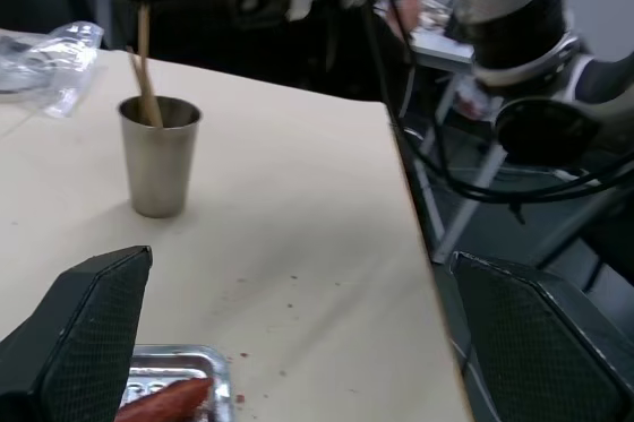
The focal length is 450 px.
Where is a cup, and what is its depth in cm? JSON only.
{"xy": [160, 153], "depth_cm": 32.2}
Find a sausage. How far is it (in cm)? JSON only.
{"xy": [147, 416], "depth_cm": 21.1}
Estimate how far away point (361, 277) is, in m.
0.341
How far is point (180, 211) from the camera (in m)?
0.369
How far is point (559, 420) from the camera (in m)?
0.066
